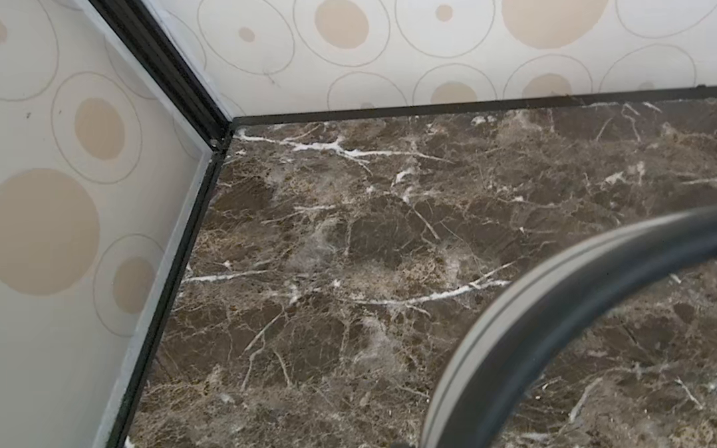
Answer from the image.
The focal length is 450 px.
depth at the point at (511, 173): 44.6 cm.
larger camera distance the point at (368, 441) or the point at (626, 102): The point at (626, 102).
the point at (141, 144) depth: 54.6 cm.
